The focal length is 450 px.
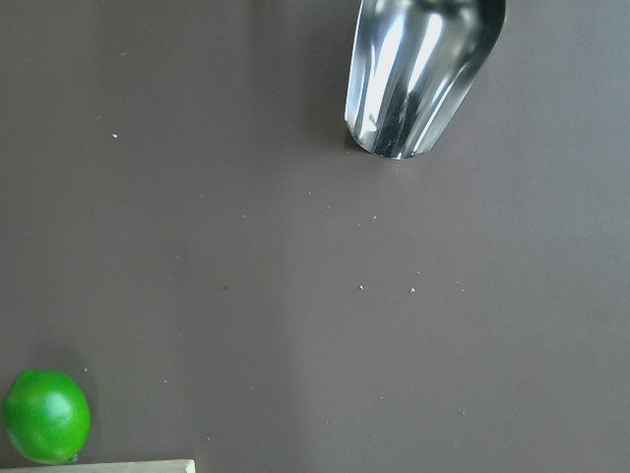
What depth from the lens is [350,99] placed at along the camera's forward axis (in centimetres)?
33.2

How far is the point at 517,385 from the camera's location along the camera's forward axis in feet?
1.165

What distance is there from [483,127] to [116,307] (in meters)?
0.320

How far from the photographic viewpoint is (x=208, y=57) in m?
0.355

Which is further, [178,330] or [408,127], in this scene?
[178,330]

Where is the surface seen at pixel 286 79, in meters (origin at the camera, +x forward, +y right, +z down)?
(0.353, -0.023, -0.121)

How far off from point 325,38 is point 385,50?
0.052 metres

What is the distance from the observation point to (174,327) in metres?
0.362

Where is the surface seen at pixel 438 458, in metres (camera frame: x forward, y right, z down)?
(0.358, 0.096, 0.176)

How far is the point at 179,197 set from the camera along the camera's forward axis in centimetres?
35.8

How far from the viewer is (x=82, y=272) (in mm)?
362

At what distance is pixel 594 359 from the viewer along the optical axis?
0.353 m

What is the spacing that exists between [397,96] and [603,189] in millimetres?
175

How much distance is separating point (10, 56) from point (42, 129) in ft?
0.209

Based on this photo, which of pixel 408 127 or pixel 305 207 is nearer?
pixel 408 127

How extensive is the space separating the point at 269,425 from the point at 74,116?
0.289 metres

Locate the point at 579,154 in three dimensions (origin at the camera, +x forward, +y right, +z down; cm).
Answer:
(34.8, 20.2, -6.2)

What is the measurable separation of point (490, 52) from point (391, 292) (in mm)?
187

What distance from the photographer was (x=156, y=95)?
35.7 centimetres

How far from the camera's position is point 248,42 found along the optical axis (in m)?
0.354
